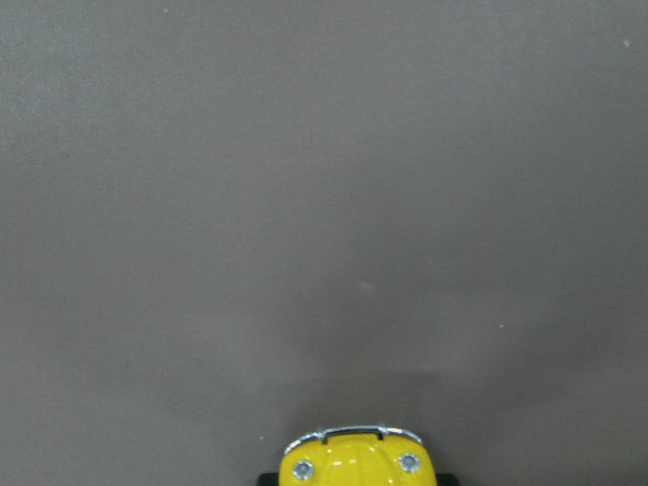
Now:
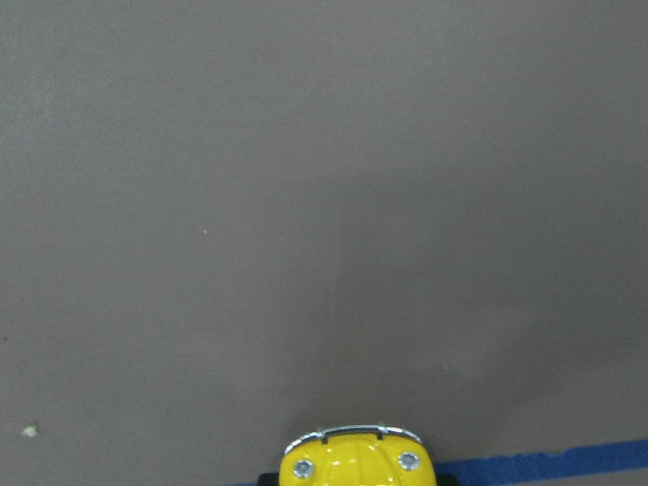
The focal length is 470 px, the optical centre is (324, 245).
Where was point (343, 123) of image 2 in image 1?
[407, 315]
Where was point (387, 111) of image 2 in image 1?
[454, 303]
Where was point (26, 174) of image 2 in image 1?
[79, 373]
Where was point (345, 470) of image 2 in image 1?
moved
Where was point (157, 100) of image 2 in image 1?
[211, 293]
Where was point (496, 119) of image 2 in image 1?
[574, 310]
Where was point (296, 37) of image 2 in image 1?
[357, 221]
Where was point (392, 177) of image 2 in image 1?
[458, 375]
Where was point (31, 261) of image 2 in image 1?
[87, 463]
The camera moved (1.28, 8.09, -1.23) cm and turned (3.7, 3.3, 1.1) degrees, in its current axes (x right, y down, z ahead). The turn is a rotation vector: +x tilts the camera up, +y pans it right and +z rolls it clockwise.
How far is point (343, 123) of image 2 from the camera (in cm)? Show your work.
Match in image 1: (407, 315)
Lens distortion: small
Without the rotation = (407, 315) rotated by (-3.7, -3.3, -1.1) degrees = (382, 344)
Disparity in y = 344 - 123 = 221 px
Pixels from centre = 344 - 245 = 99 px
Depth = (focal length * move down - pixels from centre * move ahead) / disparity = (470 * 8.09 - 99 * (-1.23)) / 221 = (3802.3 - (-121.77)) / 221 = 3924.07 / 221 = 17.8 cm
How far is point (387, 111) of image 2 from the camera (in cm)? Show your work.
Match in image 1: (454, 303)
Lens distortion: small
Without the rotation = (454, 303) rotated by (-3.7, -3.3, -1.1) degrees = (428, 331)
Disparity in y = 331 - 111 = 220 px
Pixels from centre = 331 - 245 = 86 px
Depth = (focal length * move down - pixels from centre * move ahead) / disparity = (470 * 8.09 - 86 * (-1.23)) / 220 = (3802.3 - (-105.78)) / 220 = 3908.08 / 220 = 17.8 cm
